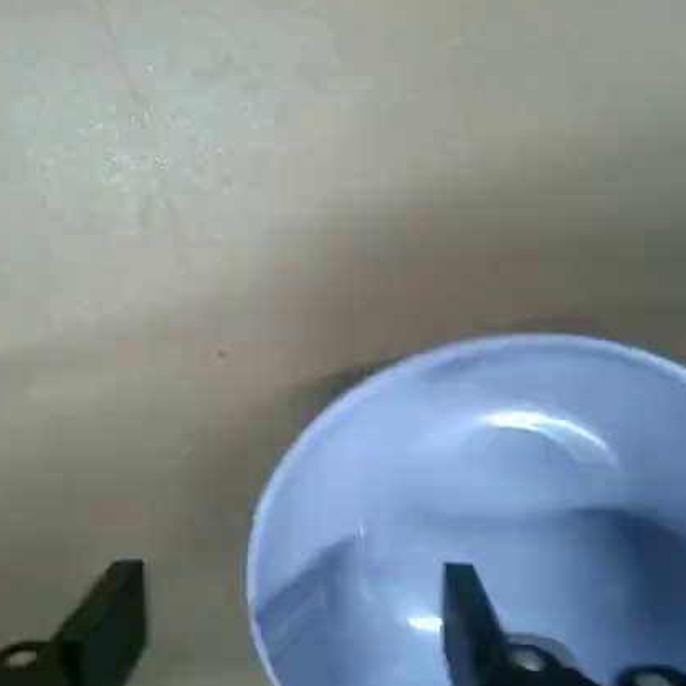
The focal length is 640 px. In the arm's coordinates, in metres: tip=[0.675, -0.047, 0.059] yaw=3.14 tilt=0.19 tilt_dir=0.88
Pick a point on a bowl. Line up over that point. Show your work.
Bowl: at (637, 523)
Going straight down, the gripper lands at: (314, 529)
Offset right in the picture ~ 0.091 m
Offset up in the picture ~ -0.001 m
Picture right, in the arm's axes = (cos(yaw), sin(yaw)) = (cos(3.14), sin(3.14)) = (-1.000, 0.002)
Picture up, in the arm's axes = (-sin(yaw), cos(yaw)) = (-0.002, -1.000)
Move = offset right * picture right + offset up * picture up = 0.091 * (-1.000, 0.002) + (-0.001) * (-0.002, -1.000) = (-0.091, 0.001) m
Goal = tip + move = (0.675, -0.047) + (-0.091, 0.001) = (0.584, -0.046) m
Distance to move = sqrt((-0.091)**2 + 0.001**2) = 0.091 m
Already lined up (within 0.02 m)? 0.091 >= 0.02, so no
